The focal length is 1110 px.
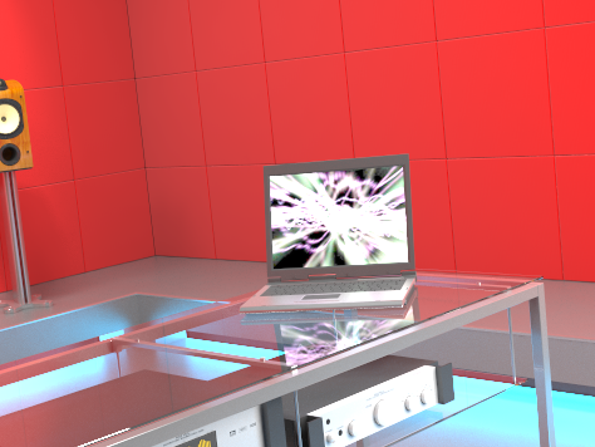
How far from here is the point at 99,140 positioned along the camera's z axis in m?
5.94

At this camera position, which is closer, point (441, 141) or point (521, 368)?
point (521, 368)

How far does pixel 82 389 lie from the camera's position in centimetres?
187

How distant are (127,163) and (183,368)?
424 centimetres

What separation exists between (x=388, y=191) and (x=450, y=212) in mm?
2375

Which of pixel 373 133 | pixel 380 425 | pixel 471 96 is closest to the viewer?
pixel 380 425

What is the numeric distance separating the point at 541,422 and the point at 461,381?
20 cm

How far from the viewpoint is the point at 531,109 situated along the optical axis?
4.54m

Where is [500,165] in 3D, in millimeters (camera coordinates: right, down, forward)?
(822, -240, 4676)

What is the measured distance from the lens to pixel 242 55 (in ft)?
18.2

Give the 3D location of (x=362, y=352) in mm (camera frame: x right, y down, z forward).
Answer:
(114, 231, 2031)

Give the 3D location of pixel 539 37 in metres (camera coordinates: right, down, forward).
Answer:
(0.93, -0.73, 4.46)

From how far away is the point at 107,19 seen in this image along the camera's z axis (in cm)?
597

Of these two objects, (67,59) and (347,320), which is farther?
(67,59)

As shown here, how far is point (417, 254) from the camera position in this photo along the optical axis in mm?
5030

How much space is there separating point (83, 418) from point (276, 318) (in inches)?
26.3

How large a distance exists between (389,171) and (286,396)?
644mm

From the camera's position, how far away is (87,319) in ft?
16.2

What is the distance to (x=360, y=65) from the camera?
506 cm

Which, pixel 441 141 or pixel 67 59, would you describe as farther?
pixel 67 59

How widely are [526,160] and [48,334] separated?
84.0 inches

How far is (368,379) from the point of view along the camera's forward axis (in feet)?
7.27

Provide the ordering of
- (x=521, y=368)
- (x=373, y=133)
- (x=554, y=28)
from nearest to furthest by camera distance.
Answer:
(x=521, y=368) < (x=554, y=28) < (x=373, y=133)
